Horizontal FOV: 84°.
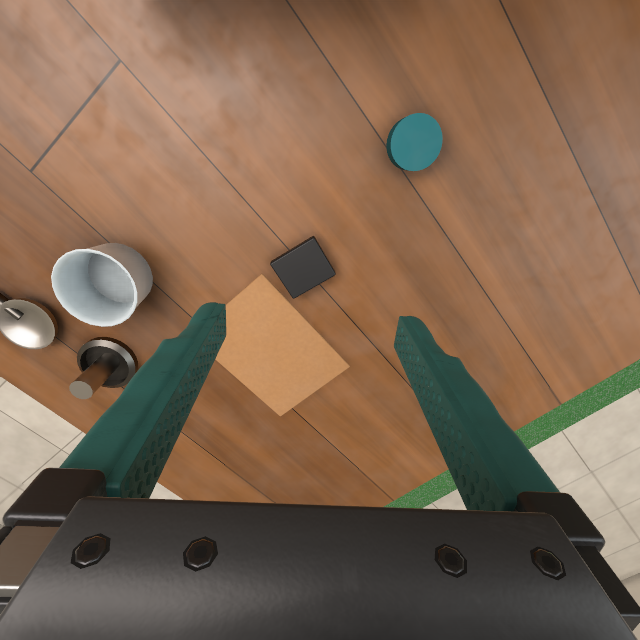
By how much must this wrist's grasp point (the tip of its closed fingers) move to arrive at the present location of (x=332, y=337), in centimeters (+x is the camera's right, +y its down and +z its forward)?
(1.9, 1.9, 25.9)

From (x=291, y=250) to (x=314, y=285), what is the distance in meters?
0.046

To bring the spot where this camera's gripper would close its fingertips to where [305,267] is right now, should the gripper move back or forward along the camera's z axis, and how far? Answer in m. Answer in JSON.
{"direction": "forward", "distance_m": 0.210}

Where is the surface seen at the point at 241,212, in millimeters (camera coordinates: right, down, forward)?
(-81, -112, 365)

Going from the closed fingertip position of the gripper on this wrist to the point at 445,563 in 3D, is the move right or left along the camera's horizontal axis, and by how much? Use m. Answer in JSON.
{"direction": "right", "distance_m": 0.022}

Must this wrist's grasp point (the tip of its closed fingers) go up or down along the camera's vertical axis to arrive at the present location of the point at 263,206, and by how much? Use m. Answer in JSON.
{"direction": "up", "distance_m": 0.120}

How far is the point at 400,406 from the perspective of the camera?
0.474m

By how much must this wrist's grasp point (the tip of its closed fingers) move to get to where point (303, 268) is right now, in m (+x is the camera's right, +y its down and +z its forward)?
(-0.014, -0.058, 0.211)

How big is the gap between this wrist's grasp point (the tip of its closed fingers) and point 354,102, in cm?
26.2

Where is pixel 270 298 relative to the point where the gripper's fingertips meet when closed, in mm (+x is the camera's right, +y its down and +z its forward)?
(-53, -27, 233)

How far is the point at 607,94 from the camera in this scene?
330 mm

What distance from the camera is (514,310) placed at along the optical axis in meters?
0.420

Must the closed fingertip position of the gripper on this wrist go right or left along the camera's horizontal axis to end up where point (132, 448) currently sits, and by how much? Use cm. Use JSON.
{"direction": "left", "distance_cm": 3.9}

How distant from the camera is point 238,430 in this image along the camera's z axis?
48.2cm

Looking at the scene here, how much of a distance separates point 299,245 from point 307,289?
1.93 inches

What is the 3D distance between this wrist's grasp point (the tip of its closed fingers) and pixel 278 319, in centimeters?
24.8

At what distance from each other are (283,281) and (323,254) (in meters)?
0.053

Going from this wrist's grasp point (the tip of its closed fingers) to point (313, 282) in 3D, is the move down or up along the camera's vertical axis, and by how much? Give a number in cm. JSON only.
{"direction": "up", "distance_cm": 4.4}

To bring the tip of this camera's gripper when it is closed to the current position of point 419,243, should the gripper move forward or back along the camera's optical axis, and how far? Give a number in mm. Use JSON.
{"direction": "forward", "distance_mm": 215}

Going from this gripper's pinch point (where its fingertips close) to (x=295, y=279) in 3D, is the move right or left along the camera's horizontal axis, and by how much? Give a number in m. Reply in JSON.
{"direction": "left", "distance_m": 0.023}
